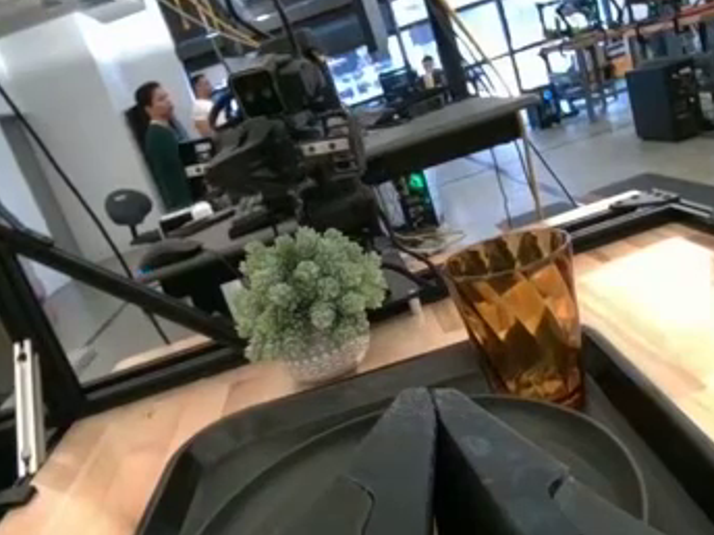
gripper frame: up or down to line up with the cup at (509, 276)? down
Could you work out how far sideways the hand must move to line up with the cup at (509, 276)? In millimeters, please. 78 millimeters right
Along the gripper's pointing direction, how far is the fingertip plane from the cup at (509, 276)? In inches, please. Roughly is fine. ~13 inches
